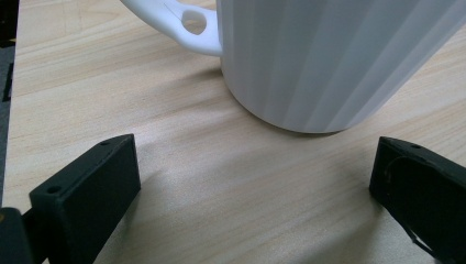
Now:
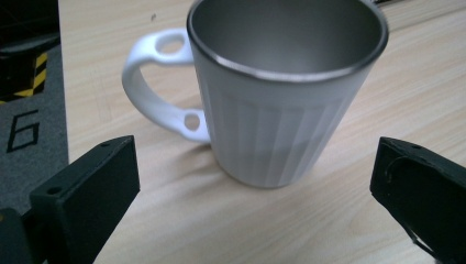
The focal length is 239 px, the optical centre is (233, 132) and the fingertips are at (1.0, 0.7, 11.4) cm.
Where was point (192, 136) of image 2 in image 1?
[194, 43]
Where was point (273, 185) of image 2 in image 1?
[316, 131]
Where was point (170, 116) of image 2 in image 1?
[161, 6]
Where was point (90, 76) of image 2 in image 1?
out of view
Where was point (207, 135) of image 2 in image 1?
[216, 44]
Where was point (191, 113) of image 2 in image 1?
[194, 11]
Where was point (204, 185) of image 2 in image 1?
[208, 125]
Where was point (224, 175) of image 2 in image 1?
[241, 112]
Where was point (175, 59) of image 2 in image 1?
out of view
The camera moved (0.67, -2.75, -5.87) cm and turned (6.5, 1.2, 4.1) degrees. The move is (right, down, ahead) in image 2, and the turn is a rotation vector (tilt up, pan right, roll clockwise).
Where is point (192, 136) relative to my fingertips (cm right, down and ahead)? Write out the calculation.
Same point in image 1: (194, 43)
Lens distortion: small
Without the rotation = (194, 43) rotated by (-6.5, -1.2, -4.1) degrees = (185, 76)
Parallax in y = 76 - 136 = -60 px
Pixels from centre = 76 - 132 = -56 px
Depth = (focal length × move down - pixels from centre × move ahead) / parallax = (239 × (-2.75) - (-56) × (-5.87)) / (-60) = (-657.25 - 328.72) / (-60) = -985.97 / (-60) = 16.4 cm
Right of the camera = (x - centre x) × depth / focal length = (192 - 233) × 16.4 / 239 = -2.8 cm
Down from the camera = (y - centre y) × depth / focal length = (136 - 132) × 16.4 / 239 = 0.3 cm
Offset = (right, down, depth) - fingertips = (-2.8, 0.3, 16.4) - (1.0, 0.7, 11.4) = (-3.8, -0.4, 5.0) cm
Between the fingers? no
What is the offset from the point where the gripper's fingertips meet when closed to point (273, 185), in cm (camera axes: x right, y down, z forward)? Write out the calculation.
Same point in image 1: (316, 131)
Lens distortion: small
Without the rotation = (316, 131) rotated by (-6.5, -1.2, -4.1) degrees = (311, 152)
Parallax in x = 311 - 273 = 38 px
Pixels from centre = 311 - 233 = 78 px
Depth = (focal length × move right - pixels from centre × move ahead) / parallax = (239 × 0.67 - 78 × (-5.87)) / 38 = (160.13 - (-457.86)) / 38 = 617.99 / 38 = 16.3 cm
Right of the camera = (x - centre x) × depth / focal length = (273 - 233) × 16.3 / 239 = 2.7 cm
Down from the camera = (y - centre y) × depth / focal length = (185 - 132) × 16.3 / 239 = 3.6 cm
Offset = (right, down, depth) - fingertips = (2.7, 3.6, 16.3) - (1.0, 0.7, 11.4) = (1.7, 2.9, 4.9) cm
Between the fingers? no
